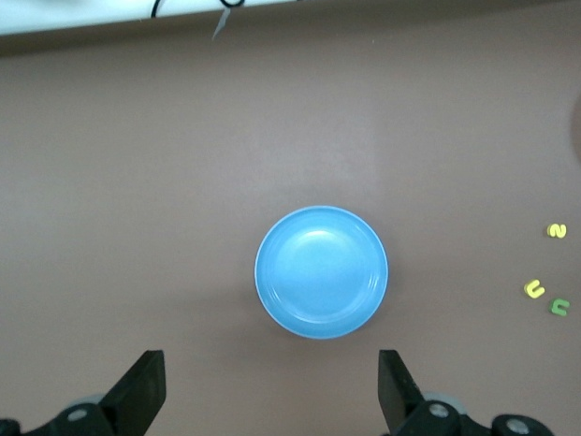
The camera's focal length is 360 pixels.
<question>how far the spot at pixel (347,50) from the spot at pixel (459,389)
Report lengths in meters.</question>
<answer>Close to 0.55 m.</answer>
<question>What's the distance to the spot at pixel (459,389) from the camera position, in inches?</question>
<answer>Somewhere near 22 in.</answer>
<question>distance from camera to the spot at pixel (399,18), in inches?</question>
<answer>It's 22 in away.</answer>
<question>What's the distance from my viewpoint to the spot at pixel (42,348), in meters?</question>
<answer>Its depth is about 0.57 m.</answer>
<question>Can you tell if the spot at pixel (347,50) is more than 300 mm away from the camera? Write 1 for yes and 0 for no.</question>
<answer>1</answer>
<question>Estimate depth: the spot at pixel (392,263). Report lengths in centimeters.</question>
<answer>55 cm, roughly.</answer>
